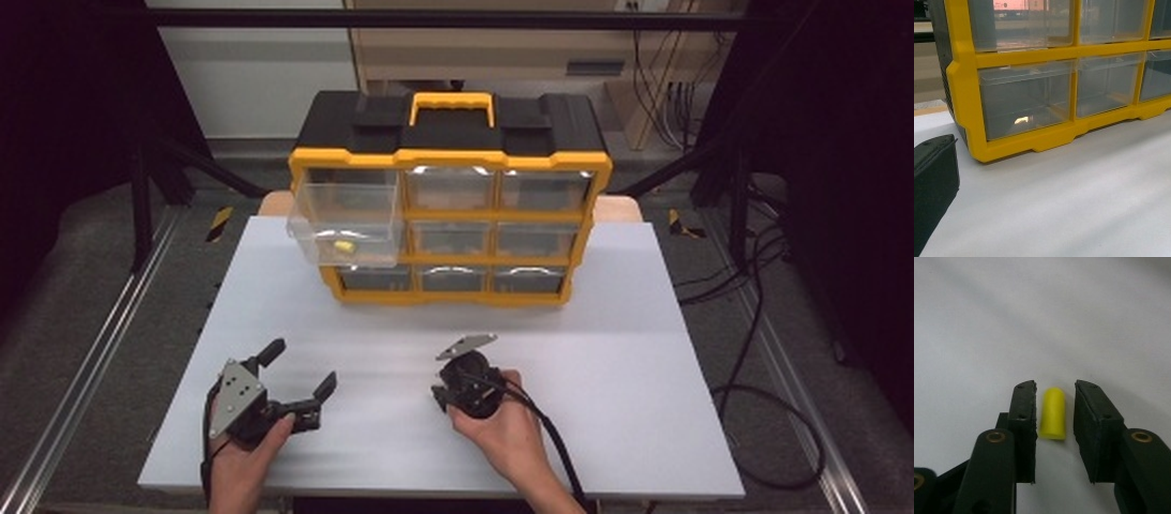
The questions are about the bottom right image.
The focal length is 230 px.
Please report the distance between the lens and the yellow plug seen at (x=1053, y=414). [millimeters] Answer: About 104 millimeters from the camera.
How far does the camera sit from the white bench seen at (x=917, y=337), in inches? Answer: It's roughly 5.6 inches from the lens.
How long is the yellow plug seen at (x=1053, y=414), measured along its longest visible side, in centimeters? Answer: About 2.4 centimeters, I think.
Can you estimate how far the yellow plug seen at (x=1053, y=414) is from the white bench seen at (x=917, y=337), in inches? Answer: Approximately 3.9 inches.
